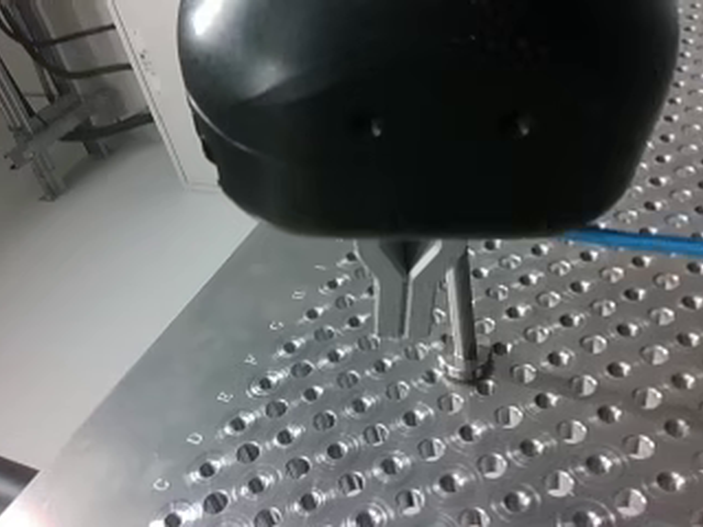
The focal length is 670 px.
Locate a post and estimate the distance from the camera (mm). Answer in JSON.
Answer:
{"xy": [462, 319], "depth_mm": 228}

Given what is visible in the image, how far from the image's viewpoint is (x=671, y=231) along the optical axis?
0.28m

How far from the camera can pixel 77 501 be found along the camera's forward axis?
22.8 cm

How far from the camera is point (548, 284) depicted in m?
0.27

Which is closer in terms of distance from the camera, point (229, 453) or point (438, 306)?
point (229, 453)

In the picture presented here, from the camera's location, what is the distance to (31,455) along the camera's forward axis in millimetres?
1203

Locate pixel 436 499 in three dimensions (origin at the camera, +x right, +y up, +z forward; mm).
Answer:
(26, -73, 204)

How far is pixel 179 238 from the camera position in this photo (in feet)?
5.42

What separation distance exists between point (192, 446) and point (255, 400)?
28 mm

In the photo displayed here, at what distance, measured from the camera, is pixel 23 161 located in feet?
5.97

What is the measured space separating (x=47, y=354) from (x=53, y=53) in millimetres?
938

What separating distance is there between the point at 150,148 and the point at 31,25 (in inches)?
17.77

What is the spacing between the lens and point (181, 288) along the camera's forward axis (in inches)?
58.77

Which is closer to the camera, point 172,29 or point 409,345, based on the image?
point 409,345

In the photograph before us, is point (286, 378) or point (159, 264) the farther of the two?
point (159, 264)

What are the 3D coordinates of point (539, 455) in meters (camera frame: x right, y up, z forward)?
(0.059, -0.061, 0.209)

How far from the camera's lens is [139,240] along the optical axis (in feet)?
5.50

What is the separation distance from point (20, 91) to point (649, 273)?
196.0 centimetres
